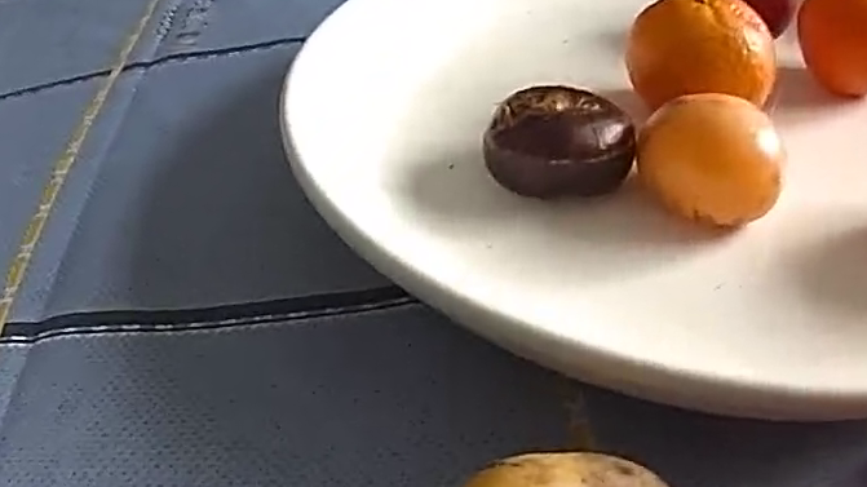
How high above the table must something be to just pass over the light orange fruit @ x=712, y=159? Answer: approximately 39 mm
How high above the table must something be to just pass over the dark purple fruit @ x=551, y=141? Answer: approximately 31 mm
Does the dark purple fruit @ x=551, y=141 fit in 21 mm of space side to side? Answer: nope
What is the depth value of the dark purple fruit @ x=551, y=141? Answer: approximately 200 mm
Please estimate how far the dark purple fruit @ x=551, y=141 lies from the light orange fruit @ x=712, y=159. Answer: approximately 43 mm
